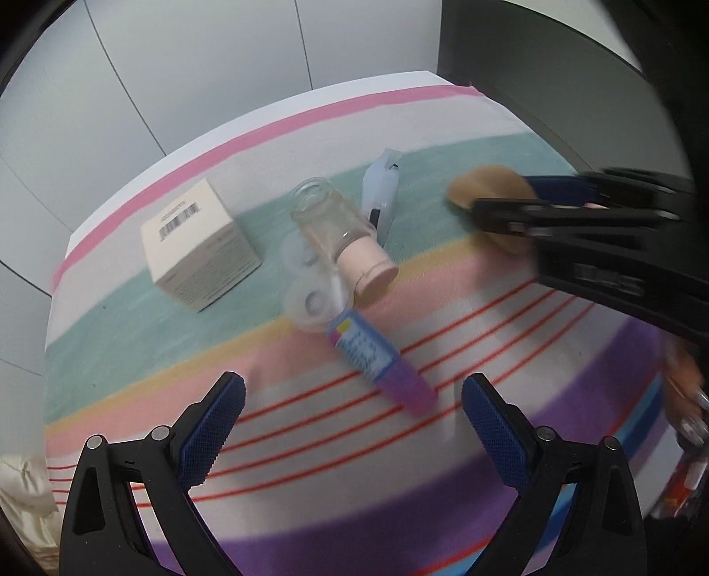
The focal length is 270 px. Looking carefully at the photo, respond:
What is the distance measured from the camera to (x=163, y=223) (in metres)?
0.117

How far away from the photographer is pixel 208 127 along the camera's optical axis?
1.879 feet

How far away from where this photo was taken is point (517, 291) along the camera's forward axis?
0.447ft

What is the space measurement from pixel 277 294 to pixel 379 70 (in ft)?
2.767

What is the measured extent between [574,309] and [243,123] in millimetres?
333

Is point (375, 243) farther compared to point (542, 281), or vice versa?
point (375, 243)

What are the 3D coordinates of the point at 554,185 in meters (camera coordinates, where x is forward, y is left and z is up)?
(0.116, -0.118, 0.067)

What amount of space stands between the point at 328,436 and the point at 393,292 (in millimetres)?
79

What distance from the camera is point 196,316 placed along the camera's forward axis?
145mm

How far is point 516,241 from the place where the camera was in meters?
0.126

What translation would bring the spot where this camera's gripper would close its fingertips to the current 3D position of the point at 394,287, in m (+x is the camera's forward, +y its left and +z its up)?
(0.012, -0.022, 0.042)

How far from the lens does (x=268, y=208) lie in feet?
0.561

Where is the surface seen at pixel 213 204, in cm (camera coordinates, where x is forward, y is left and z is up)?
(11.8, 7.0, 4.8)

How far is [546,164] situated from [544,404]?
8.05 inches

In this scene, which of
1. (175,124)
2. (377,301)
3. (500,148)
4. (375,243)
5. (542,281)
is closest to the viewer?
(542,281)

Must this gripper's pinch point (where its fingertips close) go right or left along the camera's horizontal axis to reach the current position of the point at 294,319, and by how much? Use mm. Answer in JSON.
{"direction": "left", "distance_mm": 29}

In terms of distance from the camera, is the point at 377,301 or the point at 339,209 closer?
the point at 339,209

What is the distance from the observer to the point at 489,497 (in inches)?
3.81

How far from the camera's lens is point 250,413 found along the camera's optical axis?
12.2 centimetres

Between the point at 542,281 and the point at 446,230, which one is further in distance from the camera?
the point at 446,230

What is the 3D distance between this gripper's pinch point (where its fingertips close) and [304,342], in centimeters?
2.8

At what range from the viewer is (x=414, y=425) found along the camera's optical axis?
0.380ft

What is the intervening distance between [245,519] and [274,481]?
3.2 cm

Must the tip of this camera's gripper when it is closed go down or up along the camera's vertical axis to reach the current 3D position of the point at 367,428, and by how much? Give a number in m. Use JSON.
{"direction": "down", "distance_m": 0.025}

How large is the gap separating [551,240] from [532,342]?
0.080 m

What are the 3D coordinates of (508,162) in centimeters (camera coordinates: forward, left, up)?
(17.8, -12.8, 11.4)

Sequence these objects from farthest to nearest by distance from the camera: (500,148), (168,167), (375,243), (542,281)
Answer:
(168,167), (500,148), (375,243), (542,281)
